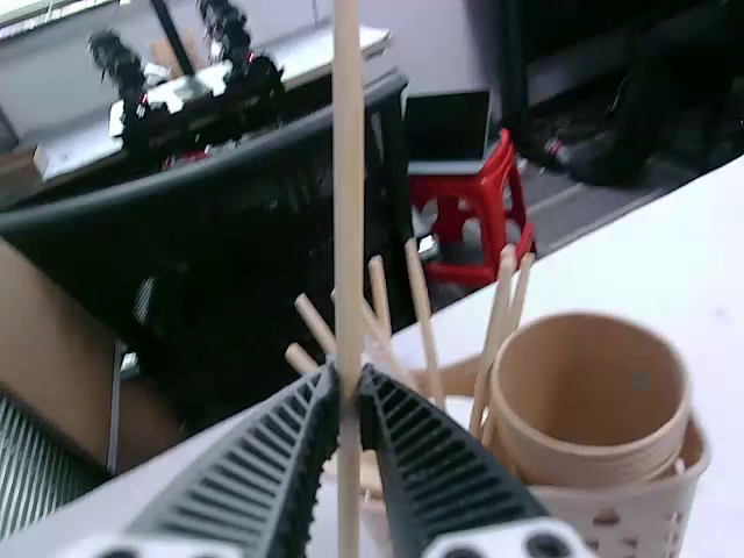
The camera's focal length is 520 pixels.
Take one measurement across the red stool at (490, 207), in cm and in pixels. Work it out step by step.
True span ≈ 27.1 cm
Endpoints: (436, 220), (523, 200)
Apparent span = √((523 - 436)² + (220 - 200)²) = 89 px
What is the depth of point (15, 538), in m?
0.453
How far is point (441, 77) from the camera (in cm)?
208.1
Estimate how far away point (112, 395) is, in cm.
122.6
